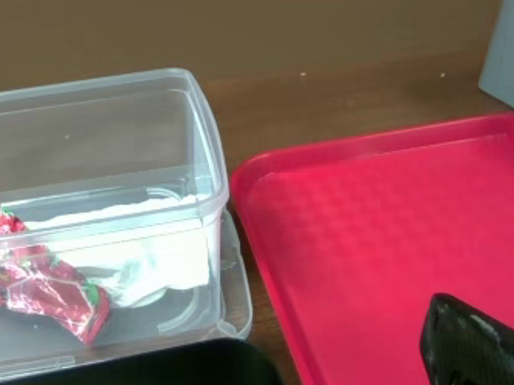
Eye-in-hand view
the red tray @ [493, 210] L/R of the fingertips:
right
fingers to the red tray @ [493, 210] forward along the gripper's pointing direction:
230 millimetres
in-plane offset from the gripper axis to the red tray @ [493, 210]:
223 millimetres to the right and 128 millimetres down
